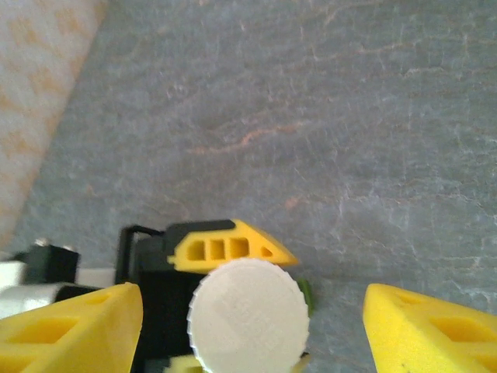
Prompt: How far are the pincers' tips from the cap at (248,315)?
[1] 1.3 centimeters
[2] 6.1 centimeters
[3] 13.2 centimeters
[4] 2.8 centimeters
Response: 1

